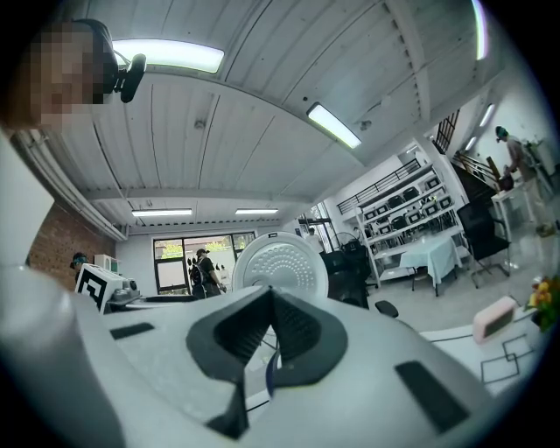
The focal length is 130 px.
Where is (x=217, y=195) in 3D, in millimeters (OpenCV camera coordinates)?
(-1130, -586, 2603)

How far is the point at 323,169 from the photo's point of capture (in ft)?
9.19

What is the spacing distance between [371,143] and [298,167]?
1714mm

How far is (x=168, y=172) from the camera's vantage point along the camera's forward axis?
69.31 inches

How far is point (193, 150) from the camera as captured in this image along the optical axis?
5.218 feet

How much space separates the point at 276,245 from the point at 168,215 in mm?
3742

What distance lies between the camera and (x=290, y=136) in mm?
1794

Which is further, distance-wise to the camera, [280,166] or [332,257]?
[280,166]

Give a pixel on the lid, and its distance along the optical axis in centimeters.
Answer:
(278, 260), 35.0 centimeters

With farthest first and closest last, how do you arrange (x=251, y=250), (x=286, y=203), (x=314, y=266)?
(x=286, y=203) → (x=314, y=266) → (x=251, y=250)

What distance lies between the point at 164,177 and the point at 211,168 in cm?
82.9

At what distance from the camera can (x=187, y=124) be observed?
120.1 centimetres

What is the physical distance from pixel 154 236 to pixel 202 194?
8.371ft

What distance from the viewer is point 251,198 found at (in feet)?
9.99

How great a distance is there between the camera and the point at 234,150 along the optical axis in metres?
1.82

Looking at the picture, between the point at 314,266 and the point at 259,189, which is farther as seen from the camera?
the point at 259,189

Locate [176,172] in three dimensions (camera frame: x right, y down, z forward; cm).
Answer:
(-157.7, -84.3, 182.9)

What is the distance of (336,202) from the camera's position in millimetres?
6161
